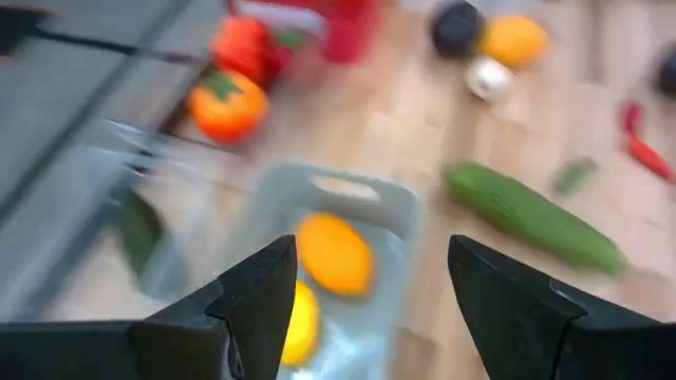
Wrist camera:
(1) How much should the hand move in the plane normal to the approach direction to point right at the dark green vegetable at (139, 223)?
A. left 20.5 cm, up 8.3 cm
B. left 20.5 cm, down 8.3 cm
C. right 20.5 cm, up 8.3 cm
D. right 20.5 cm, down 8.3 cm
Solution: B
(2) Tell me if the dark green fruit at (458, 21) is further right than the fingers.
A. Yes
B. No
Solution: A
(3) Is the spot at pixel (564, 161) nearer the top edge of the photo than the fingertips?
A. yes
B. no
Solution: A
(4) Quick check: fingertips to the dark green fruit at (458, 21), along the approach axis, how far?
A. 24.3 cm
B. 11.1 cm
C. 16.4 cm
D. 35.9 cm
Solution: D
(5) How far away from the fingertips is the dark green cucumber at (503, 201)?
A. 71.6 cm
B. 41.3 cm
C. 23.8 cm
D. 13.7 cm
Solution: C
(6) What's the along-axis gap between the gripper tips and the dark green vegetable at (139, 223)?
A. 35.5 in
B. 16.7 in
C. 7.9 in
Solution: C
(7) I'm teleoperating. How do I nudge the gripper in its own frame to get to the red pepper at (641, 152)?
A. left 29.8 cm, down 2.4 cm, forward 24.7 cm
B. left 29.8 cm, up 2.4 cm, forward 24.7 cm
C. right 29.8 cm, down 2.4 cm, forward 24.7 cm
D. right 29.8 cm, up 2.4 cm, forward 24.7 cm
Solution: C
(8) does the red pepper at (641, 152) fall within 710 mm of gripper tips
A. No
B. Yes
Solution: B
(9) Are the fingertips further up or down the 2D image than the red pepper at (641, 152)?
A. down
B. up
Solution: A
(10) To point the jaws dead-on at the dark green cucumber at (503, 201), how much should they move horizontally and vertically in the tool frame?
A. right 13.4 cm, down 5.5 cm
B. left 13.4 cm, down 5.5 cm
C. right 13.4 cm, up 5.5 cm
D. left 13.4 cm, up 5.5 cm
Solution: A
